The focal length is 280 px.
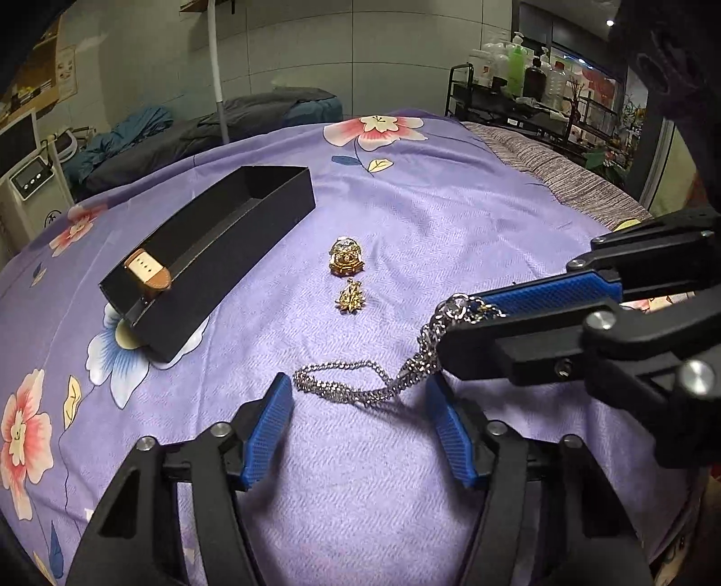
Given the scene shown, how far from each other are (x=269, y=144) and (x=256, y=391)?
1.412ft

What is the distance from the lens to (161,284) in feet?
0.421

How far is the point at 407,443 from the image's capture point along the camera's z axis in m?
0.112

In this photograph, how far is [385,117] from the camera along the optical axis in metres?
0.373

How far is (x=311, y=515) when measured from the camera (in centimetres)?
9.2

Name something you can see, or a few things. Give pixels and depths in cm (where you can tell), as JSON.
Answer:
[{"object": "black rack", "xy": [518, 99], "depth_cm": 51.7}, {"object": "purple bedspread", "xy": [451, 217], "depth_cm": 20.9}, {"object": "white pole", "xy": [216, 68]}]

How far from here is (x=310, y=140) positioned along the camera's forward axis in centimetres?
36.2

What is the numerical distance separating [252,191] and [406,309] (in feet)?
0.758

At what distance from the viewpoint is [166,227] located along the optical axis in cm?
20.0

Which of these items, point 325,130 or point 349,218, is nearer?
point 349,218

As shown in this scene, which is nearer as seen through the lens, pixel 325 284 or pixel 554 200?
pixel 325 284

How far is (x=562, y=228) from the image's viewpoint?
19.6 centimetres

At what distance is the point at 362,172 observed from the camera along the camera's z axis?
0.982ft

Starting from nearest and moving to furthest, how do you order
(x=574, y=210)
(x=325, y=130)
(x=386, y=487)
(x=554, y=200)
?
(x=386, y=487)
(x=574, y=210)
(x=554, y=200)
(x=325, y=130)

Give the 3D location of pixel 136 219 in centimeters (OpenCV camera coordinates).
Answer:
(-33.4, -12.7, 29.8)

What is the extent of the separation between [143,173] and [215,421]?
1217mm

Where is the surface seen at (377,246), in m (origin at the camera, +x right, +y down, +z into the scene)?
(0.013, -0.044, 0.206)

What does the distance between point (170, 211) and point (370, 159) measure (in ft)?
0.922
